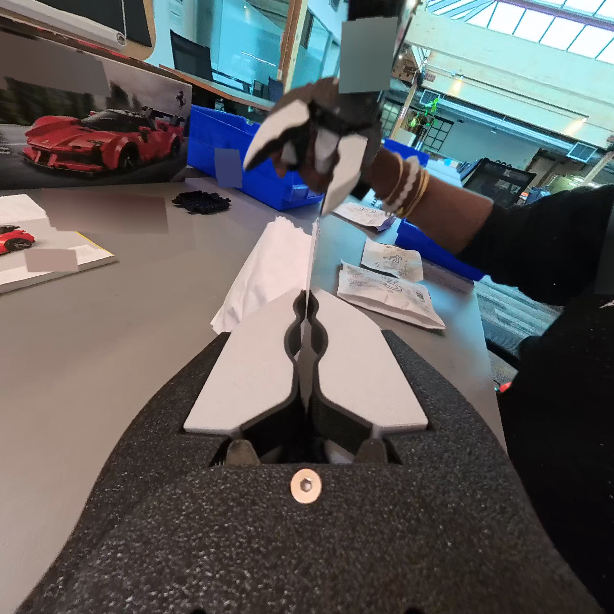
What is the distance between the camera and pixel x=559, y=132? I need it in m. 4.983
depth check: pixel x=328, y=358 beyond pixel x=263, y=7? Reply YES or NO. NO
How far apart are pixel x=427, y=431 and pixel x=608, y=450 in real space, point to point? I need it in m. 0.194
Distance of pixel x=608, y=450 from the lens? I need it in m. 0.160
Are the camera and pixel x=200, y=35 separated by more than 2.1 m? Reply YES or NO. YES
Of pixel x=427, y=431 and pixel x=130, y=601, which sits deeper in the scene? pixel x=427, y=431
